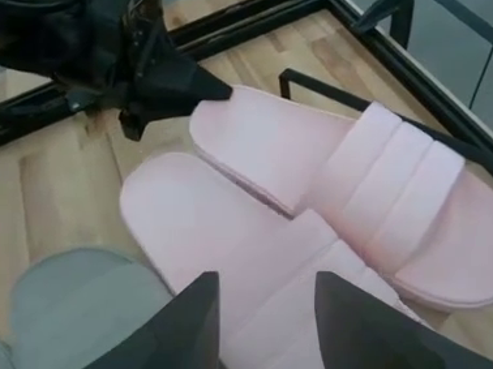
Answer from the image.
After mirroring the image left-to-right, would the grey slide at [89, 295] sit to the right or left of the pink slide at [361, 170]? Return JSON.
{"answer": "right"}

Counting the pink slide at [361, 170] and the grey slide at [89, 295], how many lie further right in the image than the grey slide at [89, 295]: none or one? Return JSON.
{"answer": "one"}

